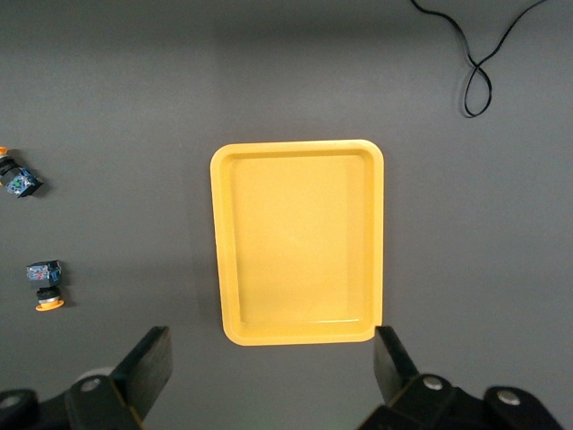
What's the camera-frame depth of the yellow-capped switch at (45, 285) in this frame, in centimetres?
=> 57.1 centimetres
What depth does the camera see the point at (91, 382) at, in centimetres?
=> 10.6 centimetres
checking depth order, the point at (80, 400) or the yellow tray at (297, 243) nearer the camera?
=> the point at (80, 400)
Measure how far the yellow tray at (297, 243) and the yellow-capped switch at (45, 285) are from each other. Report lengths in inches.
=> 16.8 inches
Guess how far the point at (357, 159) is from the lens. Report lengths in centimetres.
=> 54.8 centimetres
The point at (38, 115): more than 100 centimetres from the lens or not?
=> no
